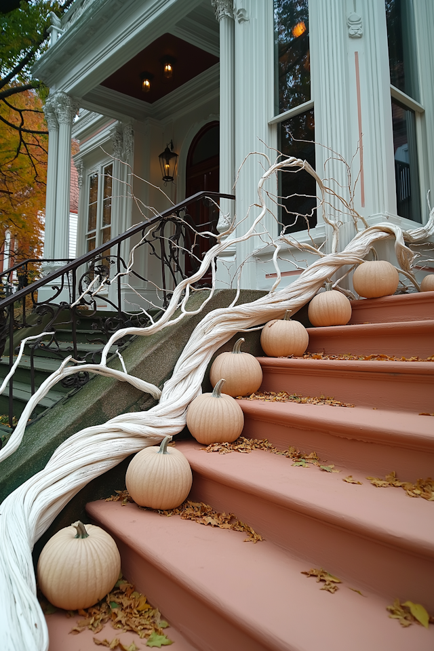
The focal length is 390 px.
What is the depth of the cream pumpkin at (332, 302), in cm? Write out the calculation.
Opposite edges: (330, 282), (330, 326)
Physical size ≈ 29.2 cm
Size in pixels = 326 - 282 = 44 px
Distance = focal length · physical size / size in pixels = 390 · 29.2 / 44 = 258.8 cm
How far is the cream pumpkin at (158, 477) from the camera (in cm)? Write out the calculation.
Opposite edges: (166, 436), (165, 509)
Physical size ≈ 31.0 cm
Size in pixels = √((166 - 165)² + (509 - 436)²) = 73 px
Distance = focal length · physical size / size in pixels = 390 · 31.0 / 73 = 165.6 cm
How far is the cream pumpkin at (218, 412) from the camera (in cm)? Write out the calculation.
Opposite edges: (202, 393), (230, 442)
Physical size ≈ 27.9 cm
Size in pixels = √((230 - 202)² + (442 - 393)²) = 56 px
Distance = focal length · physical size / size in pixels = 390 · 27.9 / 56 = 194.3 cm
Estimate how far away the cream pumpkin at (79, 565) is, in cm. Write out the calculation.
Opposite edges: (77, 521), (77, 609)
Physical size ≈ 30.4 cm
Size in pixels = 609 - 521 = 88 px
Distance = focal length · physical size / size in pixels = 390 · 30.4 / 88 = 134.7 cm
